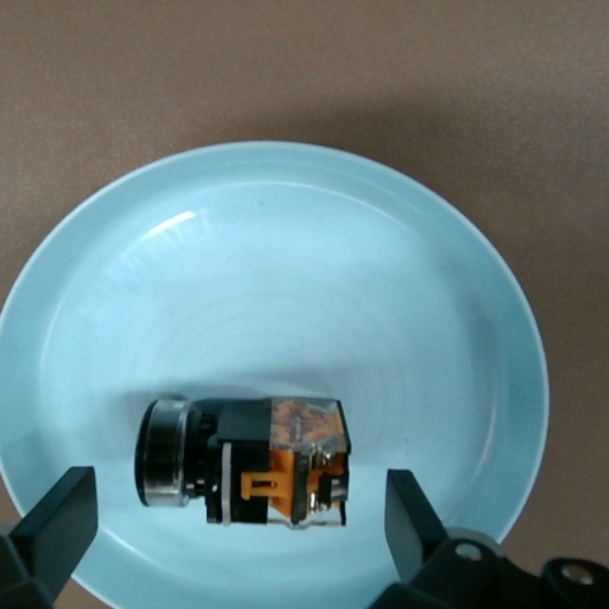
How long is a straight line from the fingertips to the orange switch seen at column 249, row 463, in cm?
2.3 centimetres

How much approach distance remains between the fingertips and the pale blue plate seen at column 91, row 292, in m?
0.007 metres

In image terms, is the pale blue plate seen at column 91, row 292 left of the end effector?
yep

